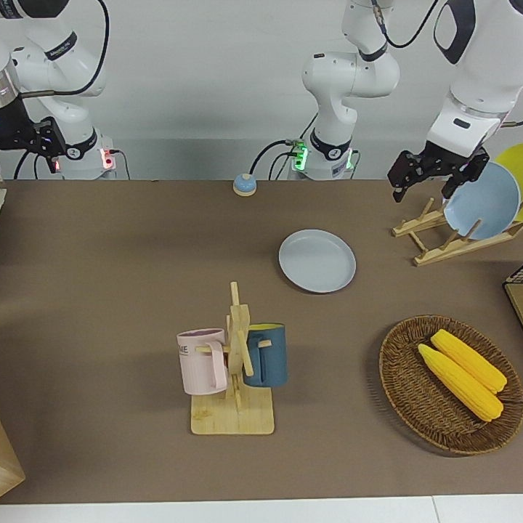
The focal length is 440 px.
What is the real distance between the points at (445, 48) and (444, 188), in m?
0.27
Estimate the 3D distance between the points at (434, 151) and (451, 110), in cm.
8.2
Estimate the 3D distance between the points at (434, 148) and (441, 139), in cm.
8.0
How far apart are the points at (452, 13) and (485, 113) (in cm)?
14.4
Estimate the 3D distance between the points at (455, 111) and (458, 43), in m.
0.09
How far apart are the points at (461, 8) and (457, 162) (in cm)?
21.3
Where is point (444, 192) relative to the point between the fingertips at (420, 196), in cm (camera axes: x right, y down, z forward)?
4.3, -0.7, 0.0
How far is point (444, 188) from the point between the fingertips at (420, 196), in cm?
4.5
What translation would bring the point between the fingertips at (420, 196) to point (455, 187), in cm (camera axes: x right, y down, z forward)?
4.7, -1.1, -2.7
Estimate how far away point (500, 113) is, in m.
0.61
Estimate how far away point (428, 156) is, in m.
0.71
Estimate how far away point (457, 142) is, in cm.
60.8
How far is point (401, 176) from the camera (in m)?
0.74
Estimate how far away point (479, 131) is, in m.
0.61
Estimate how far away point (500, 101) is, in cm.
59.2
